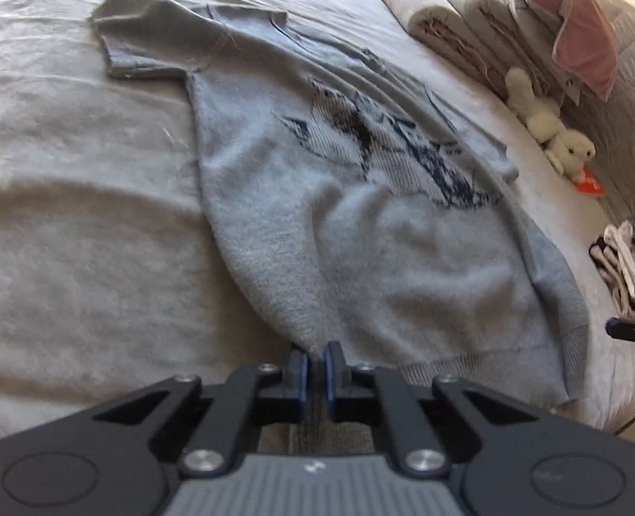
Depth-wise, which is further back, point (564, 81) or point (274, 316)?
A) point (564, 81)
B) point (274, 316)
A
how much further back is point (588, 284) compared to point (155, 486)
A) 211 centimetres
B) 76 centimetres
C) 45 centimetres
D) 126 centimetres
C
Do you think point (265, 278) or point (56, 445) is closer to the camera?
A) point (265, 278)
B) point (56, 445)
B
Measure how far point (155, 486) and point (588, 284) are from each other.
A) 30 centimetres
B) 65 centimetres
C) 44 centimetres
B
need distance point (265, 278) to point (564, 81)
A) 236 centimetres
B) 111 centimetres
B
